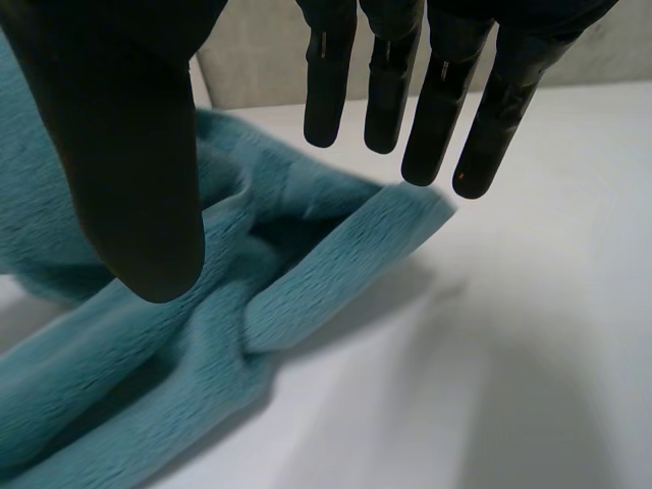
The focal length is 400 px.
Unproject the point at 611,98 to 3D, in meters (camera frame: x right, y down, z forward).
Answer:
(0.403, -0.199, 0.553)

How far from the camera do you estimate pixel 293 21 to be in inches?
30.60

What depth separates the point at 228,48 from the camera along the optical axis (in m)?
0.88

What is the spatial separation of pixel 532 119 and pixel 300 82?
0.47 meters

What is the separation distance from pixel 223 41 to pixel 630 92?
760 mm

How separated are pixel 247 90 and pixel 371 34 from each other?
0.33 m

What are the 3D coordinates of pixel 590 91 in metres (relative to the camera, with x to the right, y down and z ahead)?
(0.393, -0.220, 0.582)

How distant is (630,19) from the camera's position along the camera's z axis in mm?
543

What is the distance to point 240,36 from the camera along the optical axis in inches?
33.48

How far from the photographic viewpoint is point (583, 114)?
53.1cm

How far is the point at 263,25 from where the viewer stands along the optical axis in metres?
0.81

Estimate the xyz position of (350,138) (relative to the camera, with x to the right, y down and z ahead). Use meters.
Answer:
(0.045, -0.163, 0.636)

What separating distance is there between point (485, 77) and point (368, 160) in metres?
0.27

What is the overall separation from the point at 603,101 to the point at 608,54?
8.0 centimetres

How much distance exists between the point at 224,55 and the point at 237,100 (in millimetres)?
100

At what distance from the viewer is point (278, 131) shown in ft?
2.48

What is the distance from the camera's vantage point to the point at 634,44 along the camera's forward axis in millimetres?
553

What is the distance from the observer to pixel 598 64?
0.58 m
